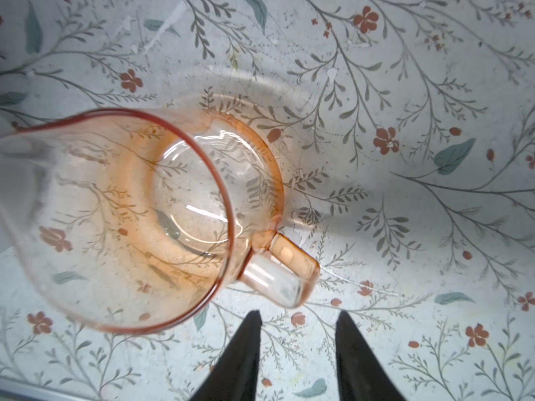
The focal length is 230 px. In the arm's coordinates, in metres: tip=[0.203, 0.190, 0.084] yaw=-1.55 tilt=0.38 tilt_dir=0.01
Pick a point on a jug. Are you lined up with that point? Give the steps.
Jug: at (144, 219)
Going straight down, the gripper lands at: (297, 257)
Gap right in the picture ≈ -0.110 m
Gap up in the picture ≈ 0.028 m
Picture right, in the arm's axes = (cos(yaw), sin(yaw)) = (cos(-1.55), sin(-1.55)) = (0.021, -1.000)
Picture up, in the arm's axes = (-sin(yaw), cos(yaw)) = (1.000, 0.021)
Move = gap right × picture right + gap up × picture up = -0.110 × (0.021, -1.000) + 0.028 × (1.000, 0.021) = (0.026, 0.111) m
Goal = tip + move = (0.203, 0.190) + (0.026, 0.111) = (0.229, 0.301) m
Length of the move = √(0.026² + 0.111²) = 0.114 m
Lined up (within 0.02 m)? 0.114 ≥ 0.02, so no
